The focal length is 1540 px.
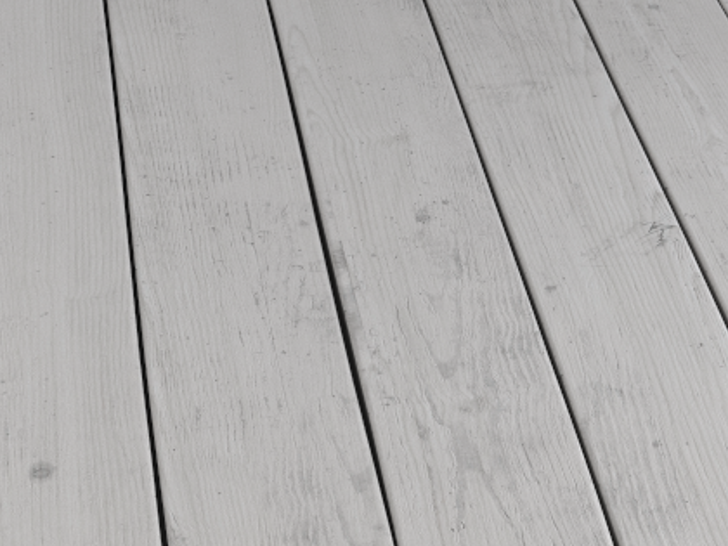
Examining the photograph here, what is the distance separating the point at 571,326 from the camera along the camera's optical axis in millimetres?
1393

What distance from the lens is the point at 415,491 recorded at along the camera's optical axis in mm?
1261

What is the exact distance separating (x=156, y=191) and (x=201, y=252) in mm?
94

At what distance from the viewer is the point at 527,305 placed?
1412 mm

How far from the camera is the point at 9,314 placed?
139 centimetres

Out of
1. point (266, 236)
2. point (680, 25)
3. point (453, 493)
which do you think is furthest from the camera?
point (680, 25)

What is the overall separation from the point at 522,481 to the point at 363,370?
18cm

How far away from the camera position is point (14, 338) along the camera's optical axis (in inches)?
53.9

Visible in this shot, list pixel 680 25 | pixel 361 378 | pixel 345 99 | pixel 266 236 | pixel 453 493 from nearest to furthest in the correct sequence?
1. pixel 453 493
2. pixel 361 378
3. pixel 266 236
4. pixel 345 99
5. pixel 680 25

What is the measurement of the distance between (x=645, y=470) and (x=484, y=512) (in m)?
0.14

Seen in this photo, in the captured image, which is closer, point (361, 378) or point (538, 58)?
point (361, 378)

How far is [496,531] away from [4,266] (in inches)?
20.2

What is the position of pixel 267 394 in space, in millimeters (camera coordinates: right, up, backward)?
(-80, -103, -1332)

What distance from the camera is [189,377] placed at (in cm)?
134

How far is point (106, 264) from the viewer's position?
1437 mm

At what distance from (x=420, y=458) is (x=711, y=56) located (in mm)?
666

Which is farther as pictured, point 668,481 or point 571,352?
point 571,352

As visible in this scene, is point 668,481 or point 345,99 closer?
point 668,481

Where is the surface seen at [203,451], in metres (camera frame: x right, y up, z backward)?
(-0.13, -0.14, -1.29)

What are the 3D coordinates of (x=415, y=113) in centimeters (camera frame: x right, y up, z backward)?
(5, 17, -160)

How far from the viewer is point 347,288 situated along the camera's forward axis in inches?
55.9

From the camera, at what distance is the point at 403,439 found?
130 centimetres

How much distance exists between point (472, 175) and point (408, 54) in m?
0.21
